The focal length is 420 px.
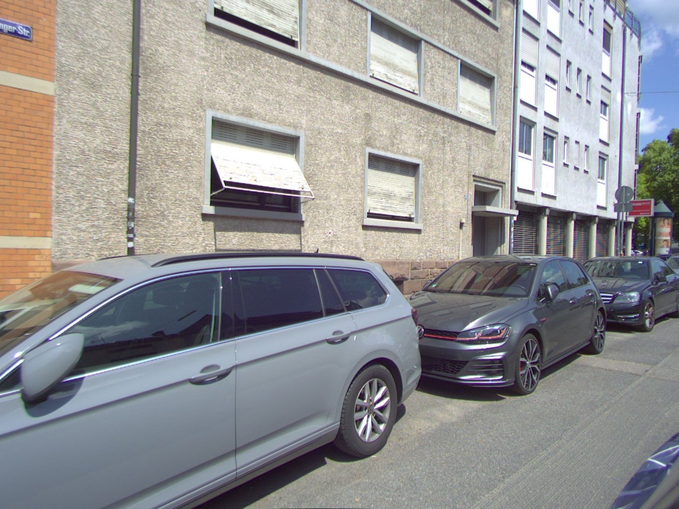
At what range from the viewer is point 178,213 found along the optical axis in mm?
6501

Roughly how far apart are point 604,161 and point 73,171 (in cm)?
2048

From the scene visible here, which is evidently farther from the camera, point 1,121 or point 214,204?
point 214,204

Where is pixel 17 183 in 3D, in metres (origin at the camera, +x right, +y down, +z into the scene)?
(-4.07, -0.86, 5.15)

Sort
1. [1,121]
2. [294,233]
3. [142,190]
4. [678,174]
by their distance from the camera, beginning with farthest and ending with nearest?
1. [678,174]
2. [294,233]
3. [142,190]
4. [1,121]

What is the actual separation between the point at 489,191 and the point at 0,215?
12258 mm

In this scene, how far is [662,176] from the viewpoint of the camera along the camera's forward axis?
41989mm

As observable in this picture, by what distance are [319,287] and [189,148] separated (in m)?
4.62

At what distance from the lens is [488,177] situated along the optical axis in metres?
12.6

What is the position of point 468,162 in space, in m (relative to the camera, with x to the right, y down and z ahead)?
(3.56, -2.45, 11.81)

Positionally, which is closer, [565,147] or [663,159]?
[565,147]

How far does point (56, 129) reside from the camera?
212 inches

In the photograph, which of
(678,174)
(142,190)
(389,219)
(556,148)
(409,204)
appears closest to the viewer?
(142,190)

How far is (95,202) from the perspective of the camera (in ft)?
18.9

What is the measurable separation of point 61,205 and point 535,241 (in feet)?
48.8

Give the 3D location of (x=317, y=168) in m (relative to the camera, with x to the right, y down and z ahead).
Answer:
(-0.43, -1.64, 8.32)

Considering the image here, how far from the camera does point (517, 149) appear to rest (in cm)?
1350

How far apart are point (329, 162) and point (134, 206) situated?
388cm

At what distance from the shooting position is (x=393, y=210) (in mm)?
9999

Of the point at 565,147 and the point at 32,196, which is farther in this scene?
the point at 565,147

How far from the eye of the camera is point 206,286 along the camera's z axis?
8.30 feet

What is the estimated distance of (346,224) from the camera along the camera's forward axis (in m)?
8.88

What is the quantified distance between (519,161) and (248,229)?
33.1 ft
